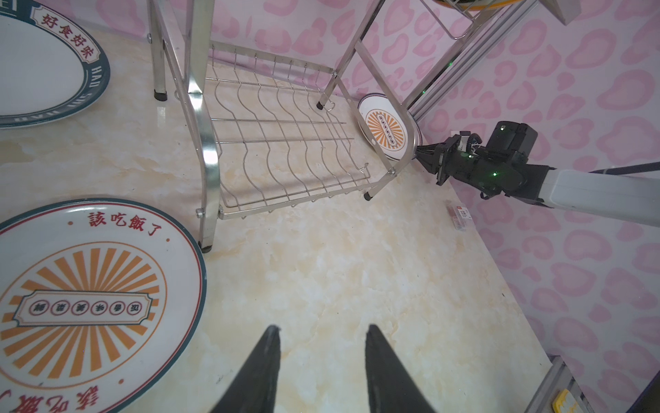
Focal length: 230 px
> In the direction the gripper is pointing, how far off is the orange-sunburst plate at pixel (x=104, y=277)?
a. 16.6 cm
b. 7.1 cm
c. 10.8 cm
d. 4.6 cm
c.
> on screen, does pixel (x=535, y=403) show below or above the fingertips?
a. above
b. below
b.
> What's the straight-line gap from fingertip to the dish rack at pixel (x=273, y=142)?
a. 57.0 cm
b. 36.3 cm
b.
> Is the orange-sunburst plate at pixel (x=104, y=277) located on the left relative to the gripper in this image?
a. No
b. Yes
b.
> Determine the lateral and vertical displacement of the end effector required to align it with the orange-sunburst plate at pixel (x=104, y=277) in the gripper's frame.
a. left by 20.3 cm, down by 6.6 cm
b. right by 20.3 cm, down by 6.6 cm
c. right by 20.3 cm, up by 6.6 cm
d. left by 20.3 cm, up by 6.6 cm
a.
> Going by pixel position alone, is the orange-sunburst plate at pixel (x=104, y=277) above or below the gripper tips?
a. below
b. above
b.
